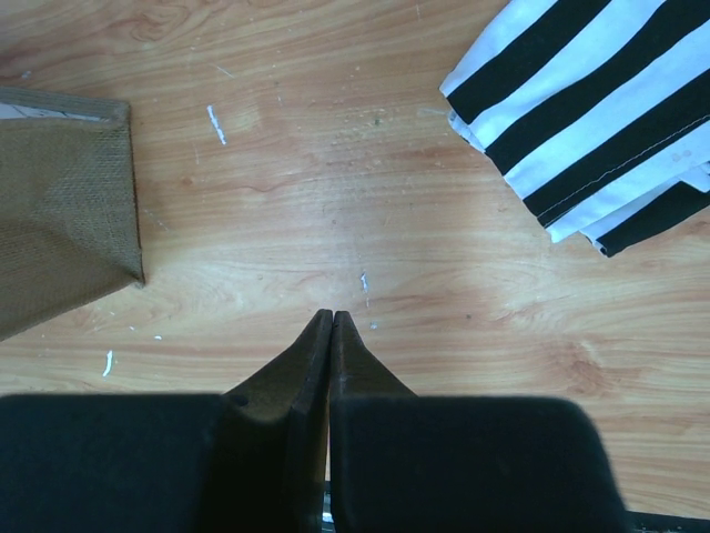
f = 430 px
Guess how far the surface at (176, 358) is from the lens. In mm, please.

The depth is 364 millimeters.

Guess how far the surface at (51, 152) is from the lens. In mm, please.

The depth is 263 millimeters.

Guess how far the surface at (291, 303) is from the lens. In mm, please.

The depth is 315 millimeters.

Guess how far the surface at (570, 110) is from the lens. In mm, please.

The depth is 213 millimeters.

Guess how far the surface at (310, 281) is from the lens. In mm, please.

The depth is 304 millimeters.

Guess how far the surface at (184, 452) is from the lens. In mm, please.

The depth is 31 millimeters.

